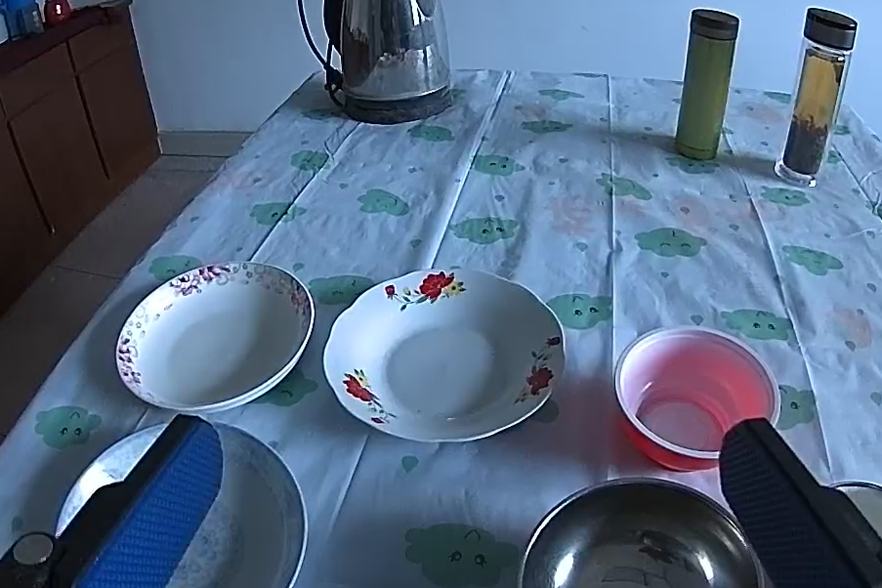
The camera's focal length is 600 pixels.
For the small round lid located at 829,26 and the red bowl located at 683,384, whose distance to the camera is larger? Use a full sentence. Of the small round lid located at 829,26 and the red bowl located at 683,384, the one farther from the camera is the small round lid.
Tell me if the red-flowered plate located at 443,353 is wider than 0.3 m. No.
What distance is the steel bowl located at 639,582 from the camera at? Use a full sentence. In camera coordinates, the steel bowl located at 639,582 has a depth of 0.279 m.
Report the point-to-point distance between the red-flowered plate located at 443,353 and the steel bowl located at 639,582. Use a full sentence. The distance of the red-flowered plate located at 443,353 from the steel bowl located at 639,582 is about 0.240 m.
What is the true 3D distance from the red bowl located at 683,384 to the small round lid located at 829,26? Use a full sentence. Taking depth into account, the red bowl located at 683,384 and the small round lid located at 829,26 are 0.456 m apart.
